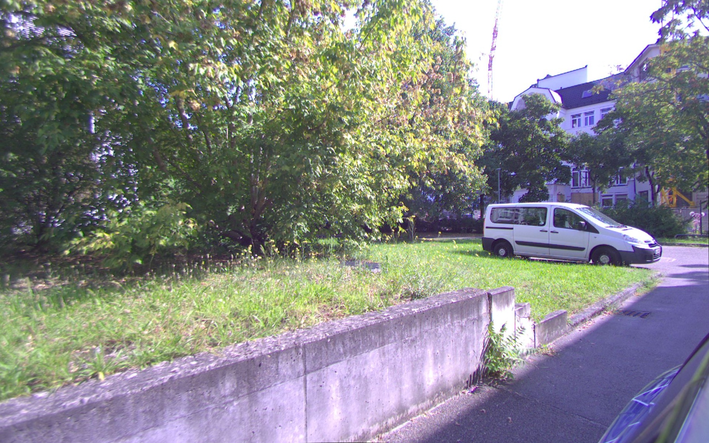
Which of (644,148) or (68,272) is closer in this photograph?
(68,272)

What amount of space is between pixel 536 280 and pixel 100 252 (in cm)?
695

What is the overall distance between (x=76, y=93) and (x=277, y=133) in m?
2.59

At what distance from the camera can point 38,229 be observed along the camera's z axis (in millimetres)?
5086

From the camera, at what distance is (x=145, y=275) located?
4.17 metres

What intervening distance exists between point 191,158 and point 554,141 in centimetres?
2627

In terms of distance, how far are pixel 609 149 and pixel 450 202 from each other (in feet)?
43.7

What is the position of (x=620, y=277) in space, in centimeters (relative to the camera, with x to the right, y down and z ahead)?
(556, 119, 753)

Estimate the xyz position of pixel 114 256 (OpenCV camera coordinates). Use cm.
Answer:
(-232, 37, 363)

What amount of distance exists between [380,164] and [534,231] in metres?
7.77

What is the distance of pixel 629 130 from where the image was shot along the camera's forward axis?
96.7 ft

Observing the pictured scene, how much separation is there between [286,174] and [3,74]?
2.73m

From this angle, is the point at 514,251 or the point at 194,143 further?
the point at 514,251

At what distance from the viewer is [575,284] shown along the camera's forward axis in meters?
6.89

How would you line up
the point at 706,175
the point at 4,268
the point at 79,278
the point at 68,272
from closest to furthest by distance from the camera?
the point at 79,278, the point at 68,272, the point at 4,268, the point at 706,175

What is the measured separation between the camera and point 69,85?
10.6 feet

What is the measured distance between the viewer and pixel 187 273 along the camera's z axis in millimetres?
4310

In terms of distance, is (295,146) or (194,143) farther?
(194,143)

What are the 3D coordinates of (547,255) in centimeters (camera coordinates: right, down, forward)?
(615, 114, 1139)

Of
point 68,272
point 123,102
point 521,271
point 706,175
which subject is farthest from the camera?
point 706,175

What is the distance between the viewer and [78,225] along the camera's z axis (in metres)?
4.30

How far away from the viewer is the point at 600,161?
25346 mm

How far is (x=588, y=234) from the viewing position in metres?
10.4
